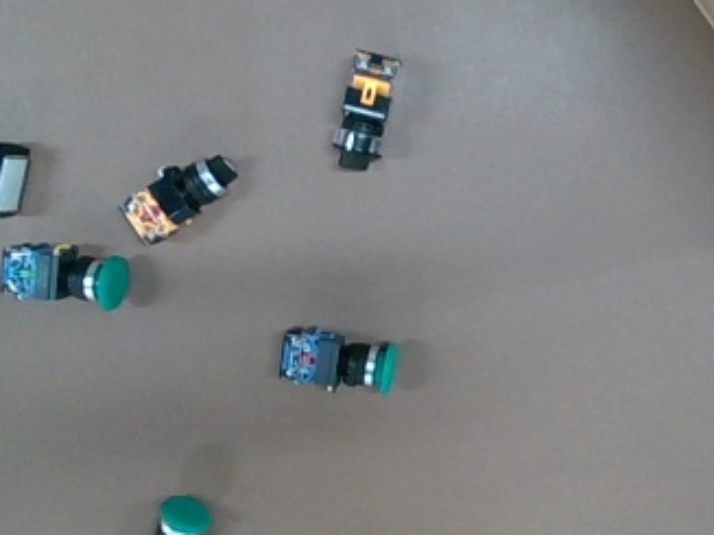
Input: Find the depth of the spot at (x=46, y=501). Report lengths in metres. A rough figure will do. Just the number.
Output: 0.66
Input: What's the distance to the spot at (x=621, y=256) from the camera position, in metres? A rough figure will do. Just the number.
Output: 0.58
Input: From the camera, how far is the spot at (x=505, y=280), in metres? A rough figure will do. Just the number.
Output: 0.60
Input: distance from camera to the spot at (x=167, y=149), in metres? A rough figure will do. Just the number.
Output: 0.61
